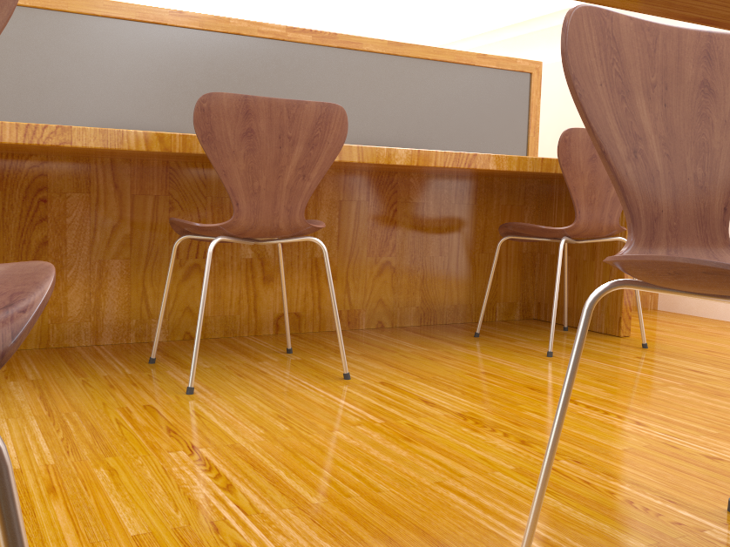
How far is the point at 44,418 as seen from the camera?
60.2 inches

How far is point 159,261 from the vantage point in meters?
2.36

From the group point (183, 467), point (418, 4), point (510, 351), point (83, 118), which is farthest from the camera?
point (418, 4)

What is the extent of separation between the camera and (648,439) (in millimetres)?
1525

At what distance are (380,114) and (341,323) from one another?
2.47 feet

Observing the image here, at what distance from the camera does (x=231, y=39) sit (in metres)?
2.46

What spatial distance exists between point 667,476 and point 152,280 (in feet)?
5.22

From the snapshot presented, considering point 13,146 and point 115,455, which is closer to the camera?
point 115,455

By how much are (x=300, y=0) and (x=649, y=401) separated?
6110 millimetres

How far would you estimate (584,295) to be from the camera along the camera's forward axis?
2876 mm

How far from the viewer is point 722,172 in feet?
3.41

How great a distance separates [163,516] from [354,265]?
1.68 metres

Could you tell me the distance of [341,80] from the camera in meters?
2.66

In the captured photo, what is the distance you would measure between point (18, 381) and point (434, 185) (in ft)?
5.21

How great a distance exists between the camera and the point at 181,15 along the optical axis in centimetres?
236

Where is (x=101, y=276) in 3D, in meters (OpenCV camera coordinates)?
(-0.79, 0.01, 2.28)

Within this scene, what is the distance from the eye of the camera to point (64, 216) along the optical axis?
2.22 metres

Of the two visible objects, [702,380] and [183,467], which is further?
[702,380]

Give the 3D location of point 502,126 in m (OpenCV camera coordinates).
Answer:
(0.53, -0.57, 3.02)

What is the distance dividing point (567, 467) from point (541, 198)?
187 cm

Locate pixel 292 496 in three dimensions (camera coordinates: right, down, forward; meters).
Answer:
(-0.11, 0.34, 1.17)

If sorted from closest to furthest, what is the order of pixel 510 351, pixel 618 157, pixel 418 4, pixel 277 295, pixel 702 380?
1. pixel 618 157
2. pixel 702 380
3. pixel 510 351
4. pixel 277 295
5. pixel 418 4

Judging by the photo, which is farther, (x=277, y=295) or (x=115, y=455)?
(x=277, y=295)
